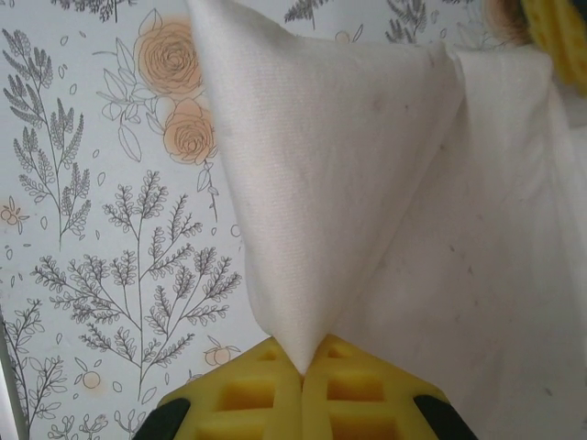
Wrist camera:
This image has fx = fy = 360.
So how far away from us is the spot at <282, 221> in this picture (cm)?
7.3 cm
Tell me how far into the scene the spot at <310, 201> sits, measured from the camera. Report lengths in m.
0.077 m
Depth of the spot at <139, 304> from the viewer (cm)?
18.9 cm
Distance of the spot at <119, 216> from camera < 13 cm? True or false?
False
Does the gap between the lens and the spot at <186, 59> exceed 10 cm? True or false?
True
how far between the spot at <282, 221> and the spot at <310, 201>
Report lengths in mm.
8 mm
